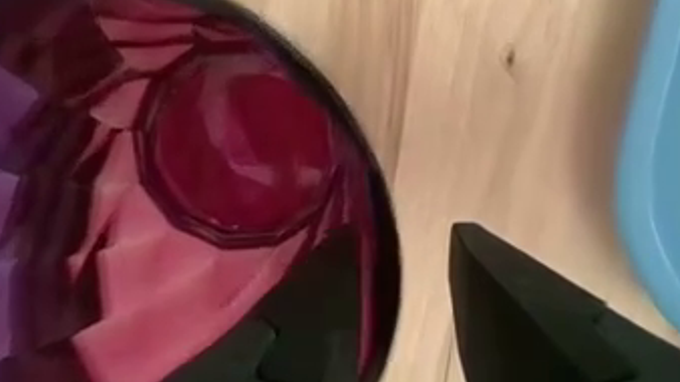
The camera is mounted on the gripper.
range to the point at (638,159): 7.0 inches
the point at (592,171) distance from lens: 7.8 inches
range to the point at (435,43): 7.7 inches
